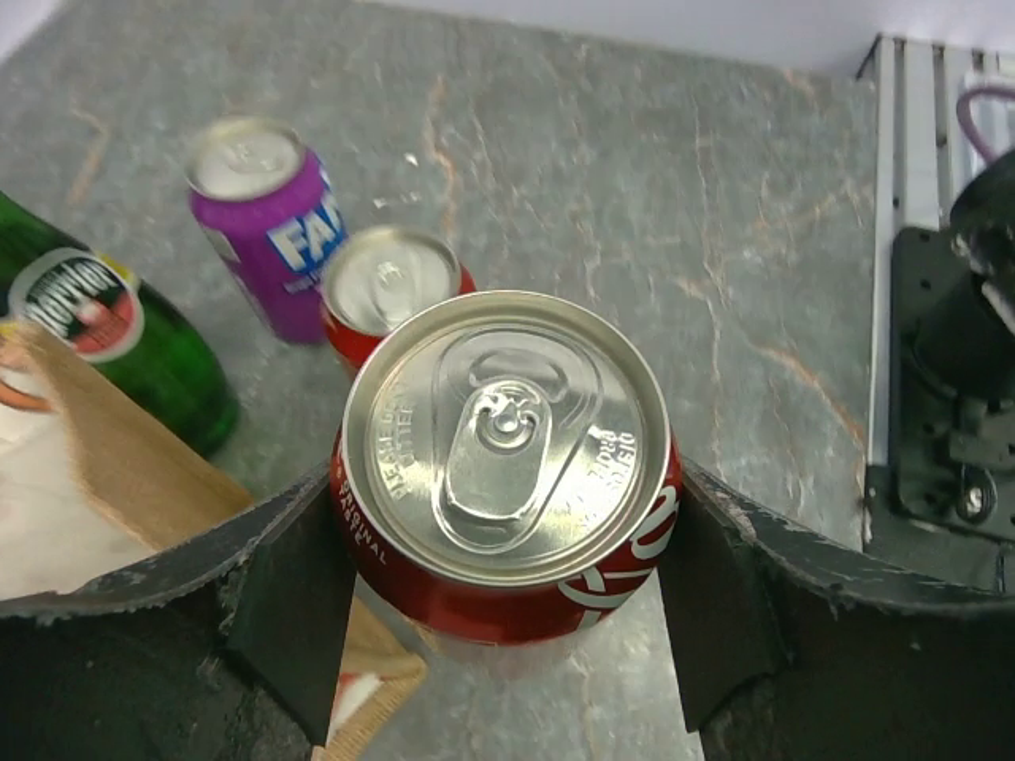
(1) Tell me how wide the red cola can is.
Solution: 59 millimeters
